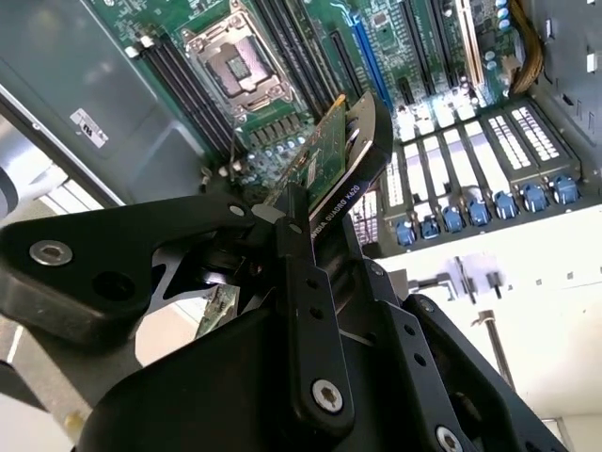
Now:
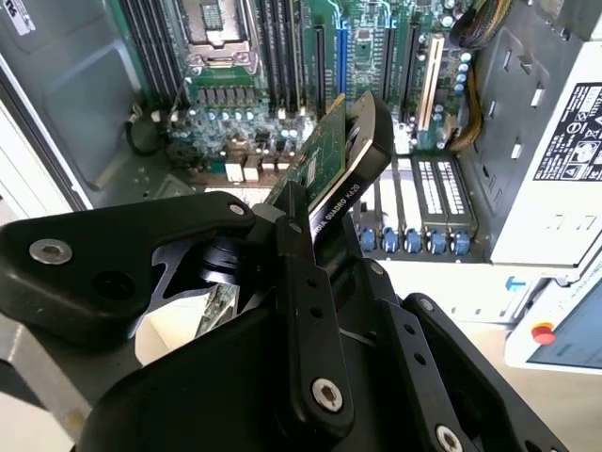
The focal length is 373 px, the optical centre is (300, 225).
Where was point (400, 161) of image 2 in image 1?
[467, 127]
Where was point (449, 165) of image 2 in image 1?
[526, 109]
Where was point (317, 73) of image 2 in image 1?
[348, 76]
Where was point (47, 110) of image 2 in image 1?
[131, 198]
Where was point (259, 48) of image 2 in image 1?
[287, 76]
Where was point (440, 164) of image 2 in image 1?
[515, 112]
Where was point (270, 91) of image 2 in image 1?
[312, 111]
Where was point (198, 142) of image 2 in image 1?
[265, 181]
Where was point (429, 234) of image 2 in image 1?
[522, 193]
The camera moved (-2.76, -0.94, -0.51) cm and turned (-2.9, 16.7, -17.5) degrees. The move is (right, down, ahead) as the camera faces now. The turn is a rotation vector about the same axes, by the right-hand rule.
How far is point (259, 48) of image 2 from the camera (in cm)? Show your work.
Same point in image 1: (287, 76)
Lens distortion: small
Corrected for the turn = (287, 76) rotated by (2.9, -16.7, 17.5) degrees = (227, 34)
Parallax in x = 227 - 259 = -32 px
Pixels from centre = 227 - 300 = -73 px
Depth = (focal length × move right - pixels from centre × move ahead) / parallax = (373 × (-2.76) - (-73) × (-0.51)) / (-32) = (-1029.48 - 37.23) / (-32) = -1066.71 / (-32) = 33.3 cm
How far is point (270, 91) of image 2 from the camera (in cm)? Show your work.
Same point in image 1: (312, 111)
Lens distortion: small
Corrected for the turn = (312, 111) rotated by (2.9, -16.7, 17.5) degrees = (241, 80)
Parallax in x = 241 - 270 = -29 px
Pixels from centre = 241 - 300 = -59 px
Depth = (focal length × move right - pixels from centre × move ahead) / parallax = (373 × (-2.76) - (-59) × (-0.51)) / (-29) = (-1029.48 - 30.09) / (-29) = -1059.57 / (-29) = 36.5 cm
